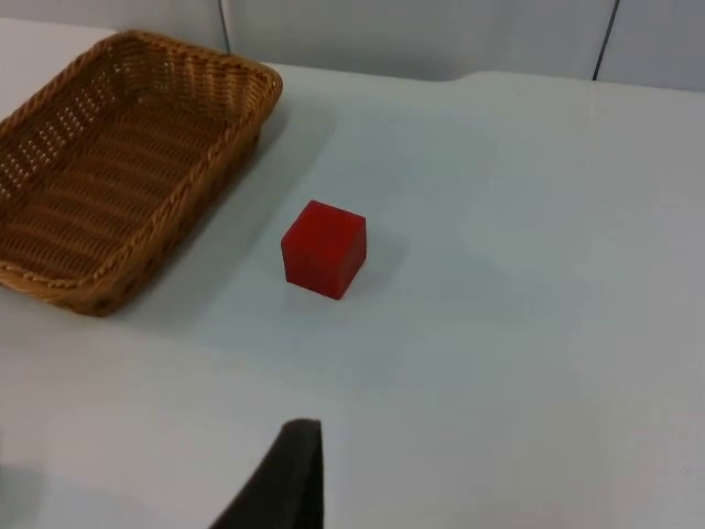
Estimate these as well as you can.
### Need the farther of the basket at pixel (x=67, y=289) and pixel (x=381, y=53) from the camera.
pixel (x=381, y=53)

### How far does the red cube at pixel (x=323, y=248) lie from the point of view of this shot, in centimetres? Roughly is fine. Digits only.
50

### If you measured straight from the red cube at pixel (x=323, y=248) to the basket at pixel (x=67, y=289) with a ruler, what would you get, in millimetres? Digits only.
177

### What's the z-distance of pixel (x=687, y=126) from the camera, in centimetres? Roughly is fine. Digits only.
64

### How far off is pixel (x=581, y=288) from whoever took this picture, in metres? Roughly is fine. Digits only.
0.53

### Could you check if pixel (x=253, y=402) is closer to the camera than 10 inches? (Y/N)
N

